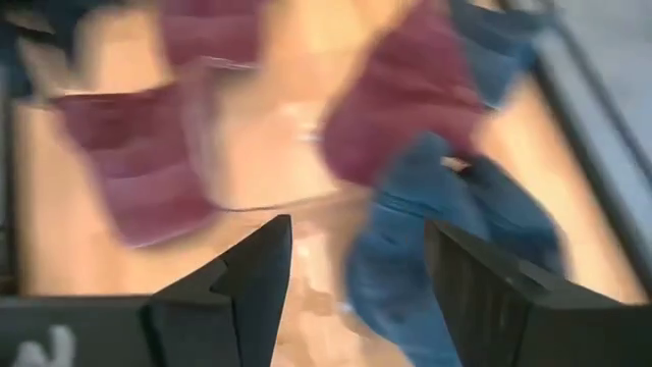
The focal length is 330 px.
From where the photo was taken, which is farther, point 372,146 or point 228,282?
point 372,146

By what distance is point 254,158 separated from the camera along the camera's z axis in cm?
43.2

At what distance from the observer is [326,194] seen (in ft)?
1.41

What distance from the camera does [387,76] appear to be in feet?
1.17

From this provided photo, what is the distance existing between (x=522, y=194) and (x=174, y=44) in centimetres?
43.6

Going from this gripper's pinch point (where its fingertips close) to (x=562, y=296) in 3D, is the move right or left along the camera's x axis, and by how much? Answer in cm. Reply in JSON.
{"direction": "right", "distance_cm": 3.3}

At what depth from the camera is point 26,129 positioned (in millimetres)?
407

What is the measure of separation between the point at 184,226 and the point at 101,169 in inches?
4.29

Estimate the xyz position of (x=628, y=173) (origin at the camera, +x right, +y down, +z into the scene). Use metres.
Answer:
(0.437, -0.015, 0.475)

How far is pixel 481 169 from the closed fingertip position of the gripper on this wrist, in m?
0.21

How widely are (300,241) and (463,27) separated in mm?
382

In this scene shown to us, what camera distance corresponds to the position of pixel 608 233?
0.46 meters

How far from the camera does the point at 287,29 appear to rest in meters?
0.50

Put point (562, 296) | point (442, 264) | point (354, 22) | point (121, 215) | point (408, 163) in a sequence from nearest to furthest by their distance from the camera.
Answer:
point (562, 296), point (442, 264), point (408, 163), point (121, 215), point (354, 22)

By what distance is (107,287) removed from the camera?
0.36m

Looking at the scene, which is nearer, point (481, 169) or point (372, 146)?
point (481, 169)

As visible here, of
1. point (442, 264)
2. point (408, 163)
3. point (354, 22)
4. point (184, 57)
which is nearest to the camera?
point (442, 264)

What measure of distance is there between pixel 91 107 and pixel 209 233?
19.9 cm

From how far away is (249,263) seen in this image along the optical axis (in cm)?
7.2

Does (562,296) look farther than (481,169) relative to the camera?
No

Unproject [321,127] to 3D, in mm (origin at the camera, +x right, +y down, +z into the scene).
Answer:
(-5, -75, 446)

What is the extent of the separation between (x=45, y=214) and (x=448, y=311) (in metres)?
0.46

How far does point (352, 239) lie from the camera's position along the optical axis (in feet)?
1.37

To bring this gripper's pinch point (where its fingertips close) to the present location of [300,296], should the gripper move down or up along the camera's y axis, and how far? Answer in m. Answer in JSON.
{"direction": "down", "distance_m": 0.112}

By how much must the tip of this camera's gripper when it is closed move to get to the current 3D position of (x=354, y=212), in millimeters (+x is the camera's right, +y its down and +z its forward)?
(27, 18, 319)

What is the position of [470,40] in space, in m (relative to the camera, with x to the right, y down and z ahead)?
(0.208, -0.206, 0.474)

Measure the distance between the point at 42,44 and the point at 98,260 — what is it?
226mm
